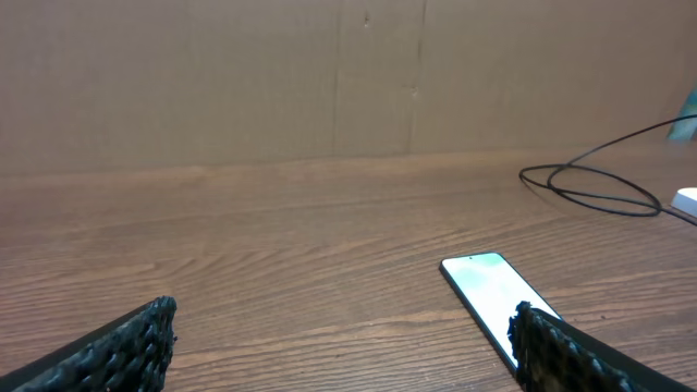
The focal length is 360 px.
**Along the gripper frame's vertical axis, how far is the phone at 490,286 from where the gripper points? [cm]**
16 centimetres down.

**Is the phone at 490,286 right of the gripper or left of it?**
Right.

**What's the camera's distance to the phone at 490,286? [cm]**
35 centimetres.

